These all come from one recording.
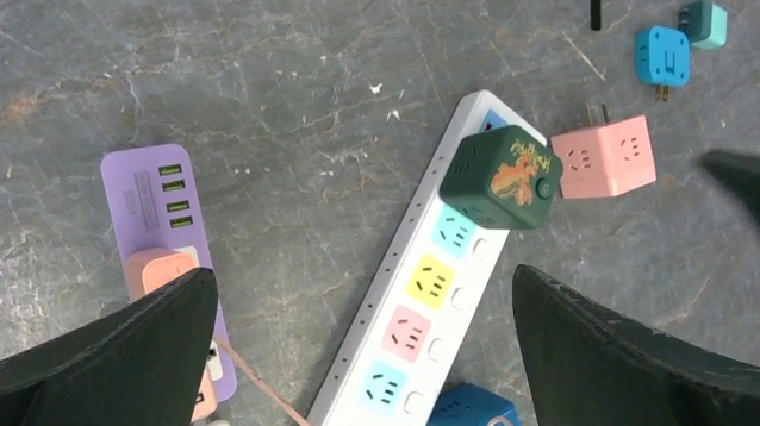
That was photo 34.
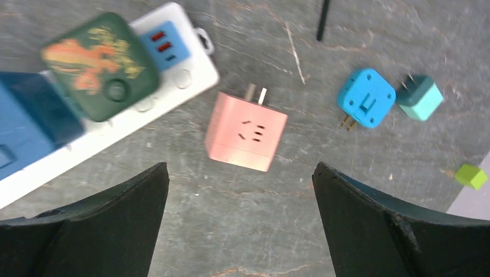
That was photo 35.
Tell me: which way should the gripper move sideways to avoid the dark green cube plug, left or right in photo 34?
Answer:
left
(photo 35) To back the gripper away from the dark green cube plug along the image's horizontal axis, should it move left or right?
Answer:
right
